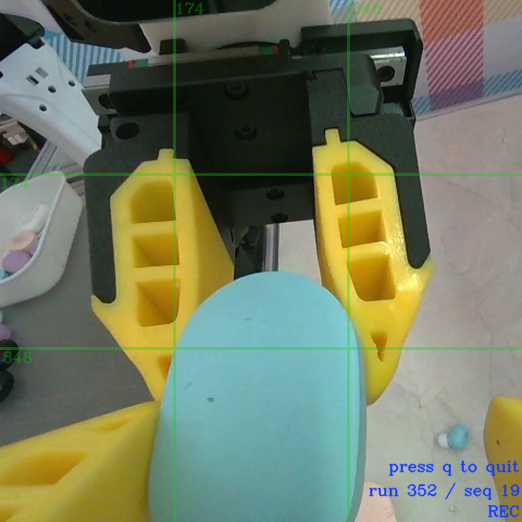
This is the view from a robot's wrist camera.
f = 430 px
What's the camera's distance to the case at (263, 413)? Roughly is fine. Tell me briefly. It's about 8 centimetres away.
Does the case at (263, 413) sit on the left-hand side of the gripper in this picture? yep
